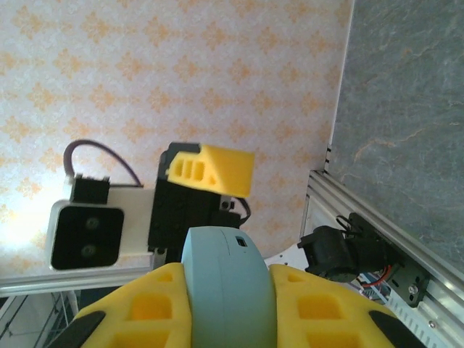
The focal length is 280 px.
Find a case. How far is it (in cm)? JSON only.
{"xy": [228, 290], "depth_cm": 7.7}
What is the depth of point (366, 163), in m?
0.556
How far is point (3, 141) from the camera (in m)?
0.622
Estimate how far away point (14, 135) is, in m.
0.622
